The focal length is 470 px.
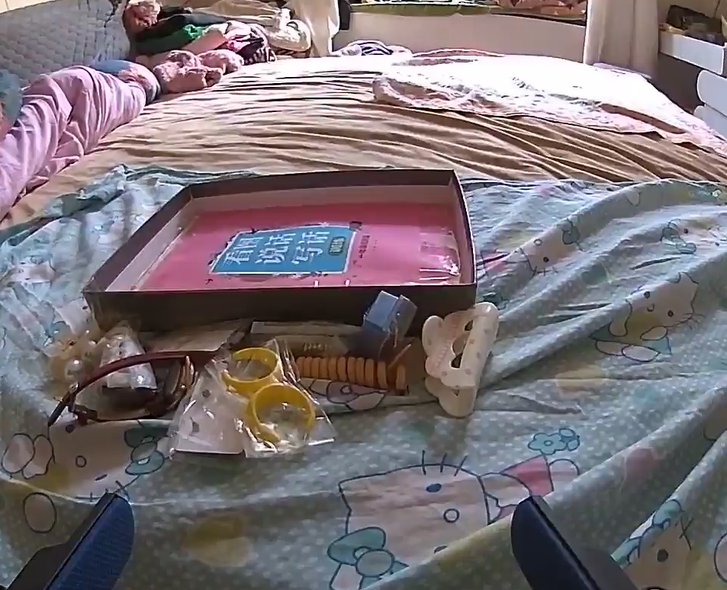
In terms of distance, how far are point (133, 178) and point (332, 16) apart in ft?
7.064

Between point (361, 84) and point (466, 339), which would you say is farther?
point (361, 84)

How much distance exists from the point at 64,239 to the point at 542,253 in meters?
0.581

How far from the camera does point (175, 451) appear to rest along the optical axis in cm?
22.9

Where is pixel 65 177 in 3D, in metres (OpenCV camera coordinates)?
(-0.614, -0.274, 0.827)

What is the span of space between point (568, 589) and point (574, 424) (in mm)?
185

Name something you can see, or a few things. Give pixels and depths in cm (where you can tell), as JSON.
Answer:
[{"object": "maroon-strapped watch", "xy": [130, 387], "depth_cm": 26.7}, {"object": "shallow dark box lid", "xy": [461, 232]}, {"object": "light blue cartoon-cat sheet", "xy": [669, 363], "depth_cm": 27.2}, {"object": "orange beaded bracelet", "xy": [348, 367]}, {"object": "clear bag", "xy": [268, 403]}, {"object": "small blue box", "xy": [387, 315], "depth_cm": 27.7}]

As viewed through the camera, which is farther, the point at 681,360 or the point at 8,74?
the point at 8,74

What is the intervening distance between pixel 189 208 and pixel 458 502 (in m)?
0.439

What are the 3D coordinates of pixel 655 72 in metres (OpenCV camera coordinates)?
(1.749, -1.402, 2.176)

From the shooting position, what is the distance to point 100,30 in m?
1.649

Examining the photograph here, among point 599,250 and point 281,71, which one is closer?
point 599,250

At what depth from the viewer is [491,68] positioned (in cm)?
129.1

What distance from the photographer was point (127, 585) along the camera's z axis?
17.7cm

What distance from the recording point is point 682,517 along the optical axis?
6.53 inches

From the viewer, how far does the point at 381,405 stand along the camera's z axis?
264 mm

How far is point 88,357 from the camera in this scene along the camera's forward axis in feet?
0.997

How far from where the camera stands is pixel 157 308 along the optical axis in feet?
1.069
